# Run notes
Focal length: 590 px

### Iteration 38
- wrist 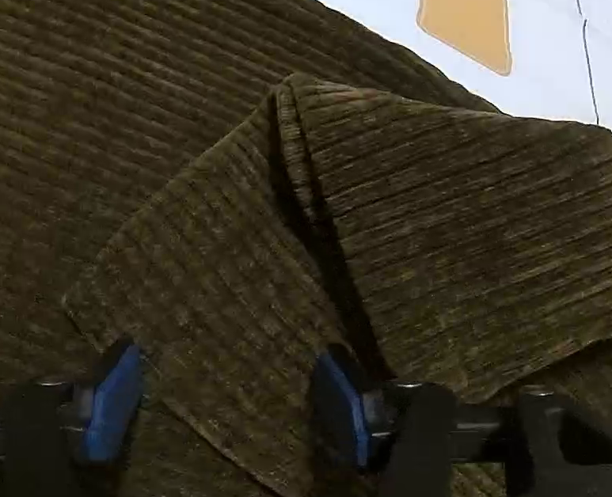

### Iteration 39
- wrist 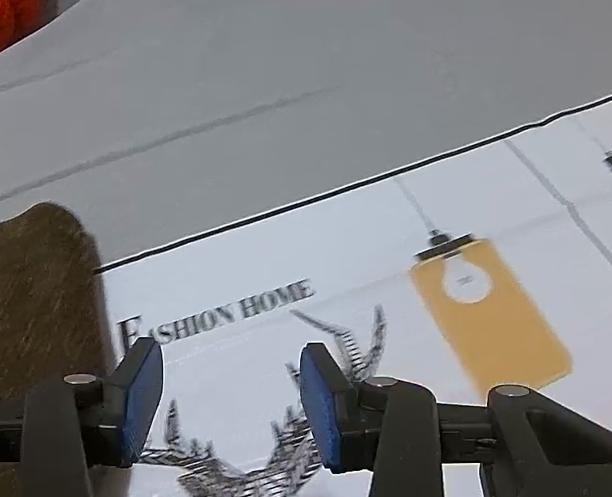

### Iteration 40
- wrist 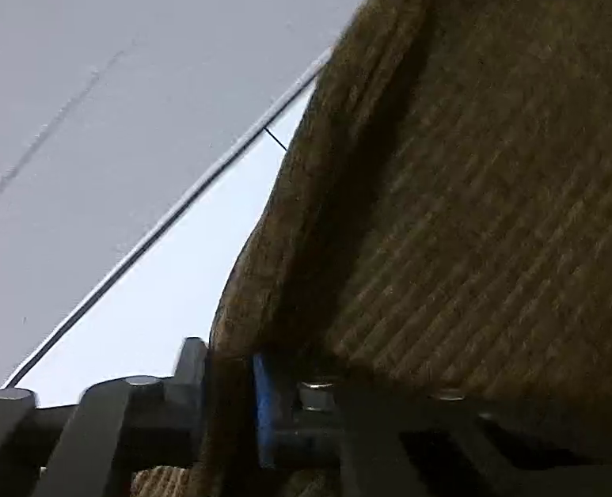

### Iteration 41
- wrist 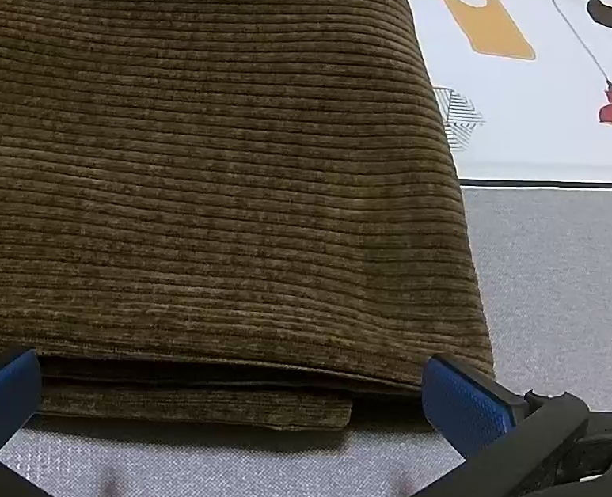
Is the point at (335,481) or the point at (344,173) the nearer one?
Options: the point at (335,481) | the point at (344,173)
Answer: the point at (335,481)
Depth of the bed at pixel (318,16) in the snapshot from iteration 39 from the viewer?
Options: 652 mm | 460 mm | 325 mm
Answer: 652 mm
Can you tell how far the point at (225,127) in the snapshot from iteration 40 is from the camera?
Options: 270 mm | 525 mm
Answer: 270 mm
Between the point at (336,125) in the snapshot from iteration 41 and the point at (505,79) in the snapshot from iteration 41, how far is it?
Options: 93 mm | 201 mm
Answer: 201 mm
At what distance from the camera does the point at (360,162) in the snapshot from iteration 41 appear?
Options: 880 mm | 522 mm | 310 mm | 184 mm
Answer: 310 mm
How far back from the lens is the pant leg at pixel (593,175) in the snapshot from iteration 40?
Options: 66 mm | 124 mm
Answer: 124 mm
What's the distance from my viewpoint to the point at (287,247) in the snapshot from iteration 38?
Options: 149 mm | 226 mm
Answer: 149 mm
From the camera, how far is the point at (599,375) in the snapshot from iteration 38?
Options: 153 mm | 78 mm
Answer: 153 mm
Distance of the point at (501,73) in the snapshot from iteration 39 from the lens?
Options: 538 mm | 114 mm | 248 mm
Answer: 538 mm
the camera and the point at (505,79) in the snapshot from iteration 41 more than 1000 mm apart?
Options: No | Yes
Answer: No
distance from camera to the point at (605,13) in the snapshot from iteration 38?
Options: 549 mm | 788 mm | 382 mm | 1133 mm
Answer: 382 mm
